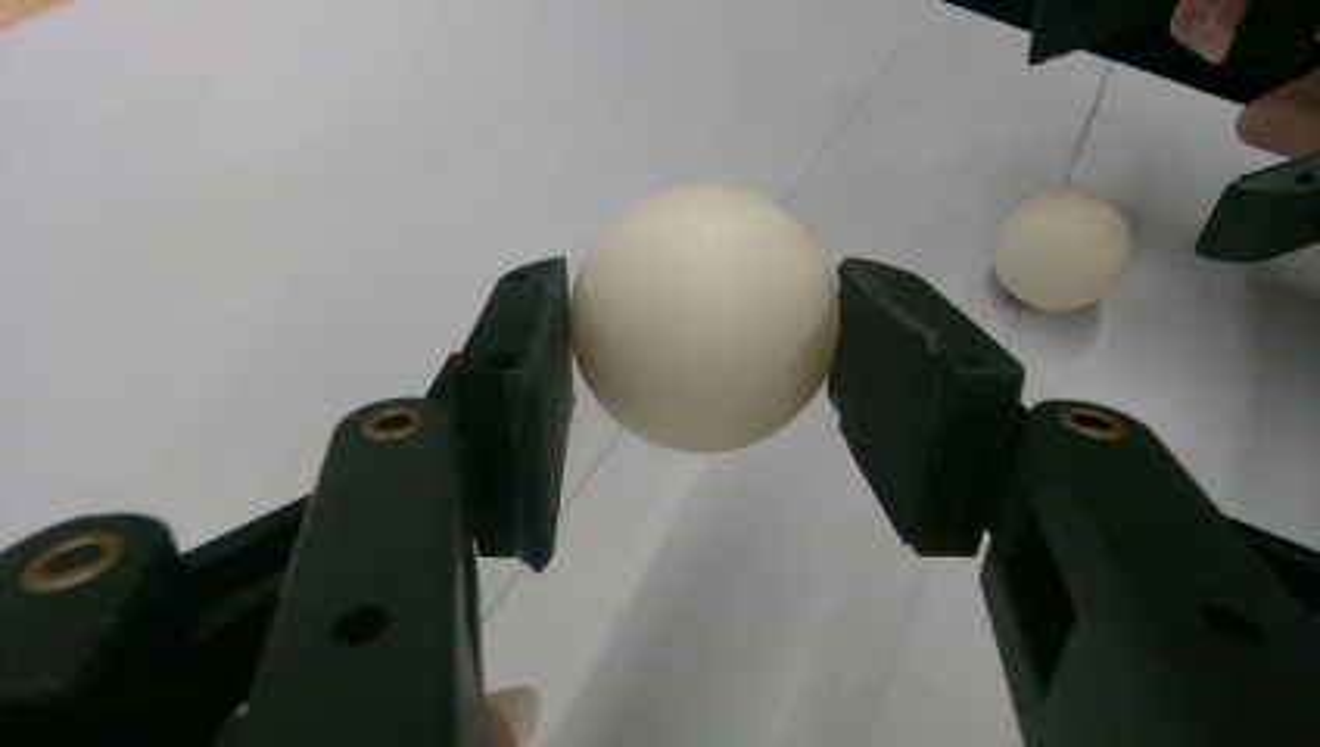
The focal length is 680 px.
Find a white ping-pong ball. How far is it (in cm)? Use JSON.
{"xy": [708, 322], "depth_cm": 8.3}
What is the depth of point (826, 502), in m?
0.189
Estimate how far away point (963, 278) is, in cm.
24.7
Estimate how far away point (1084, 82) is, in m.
0.333
